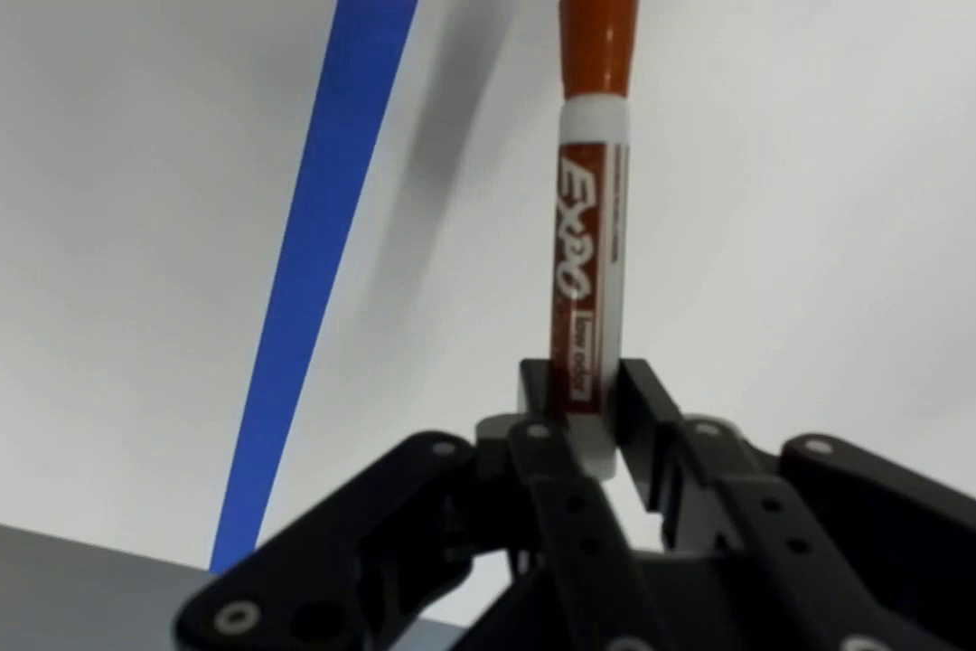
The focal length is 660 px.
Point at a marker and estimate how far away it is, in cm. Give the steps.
Location: (596, 177)
Endpoints: (556, 237), (624, 239)
Size in the image = sqrt((624 - 556)^2 + (239 - 237)^2) = 68 px
True size: about 1.5 cm
Distance from the camera = focal length * true size / size in the image = 660 * 1.5 / 68 = 14.6 cm
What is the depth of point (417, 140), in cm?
24.0
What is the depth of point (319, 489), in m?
0.364
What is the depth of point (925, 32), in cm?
21.1
